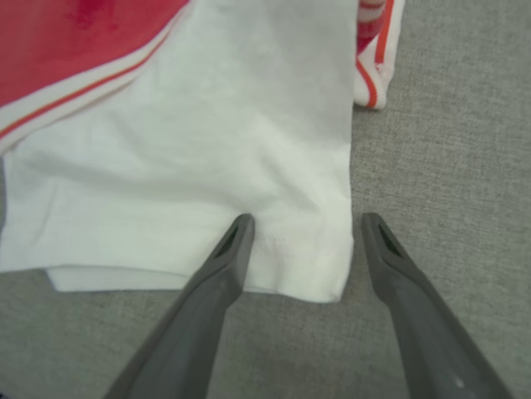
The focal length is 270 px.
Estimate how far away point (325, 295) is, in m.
0.092
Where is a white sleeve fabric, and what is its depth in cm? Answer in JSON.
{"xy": [214, 143], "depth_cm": 9.5}
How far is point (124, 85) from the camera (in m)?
0.099
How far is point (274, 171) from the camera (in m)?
0.095
